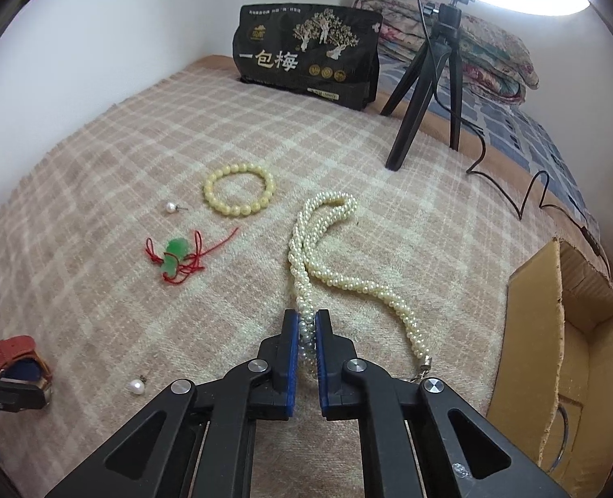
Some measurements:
<question>If I'm looking through this camera, how far away is the black tripod at pixel column 429, row 88 in mm? Number only.</question>
<answer>187</answer>
<question>Depth of the spot at pixel column 175, row 58 from the viewer in mm? Number only.</question>
<answer>359</answer>
<question>Is the spot at pixel column 246, row 393 more than 30 millimeters from where the picture was taken? True or false?</question>
<answer>true</answer>
<question>Along the viewing direction, how far away is the spot at pixel column 438, row 372 in mm? Number only.</question>
<answer>120</answer>
<question>Does the spot at pixel column 417, row 228 lie farther from the camera than the black snack bag at pixel column 306, row 50? True or false?</question>
<answer>false</answer>
